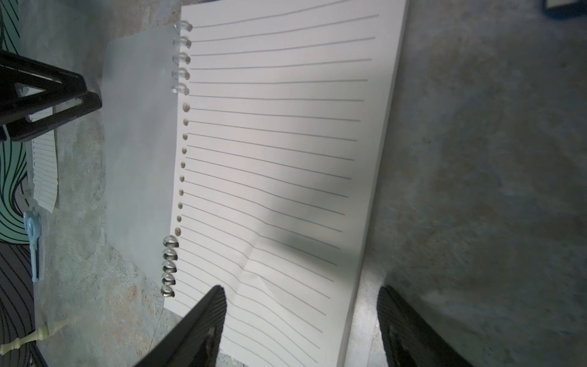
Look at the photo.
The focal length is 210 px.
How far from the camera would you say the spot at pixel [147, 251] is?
8.0 inches
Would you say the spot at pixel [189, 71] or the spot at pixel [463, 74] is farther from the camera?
The spot at pixel [189, 71]
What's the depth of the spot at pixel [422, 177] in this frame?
3.5 inches
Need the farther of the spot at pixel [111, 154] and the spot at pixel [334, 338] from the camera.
The spot at pixel [111, 154]
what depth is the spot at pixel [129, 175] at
8.4 inches
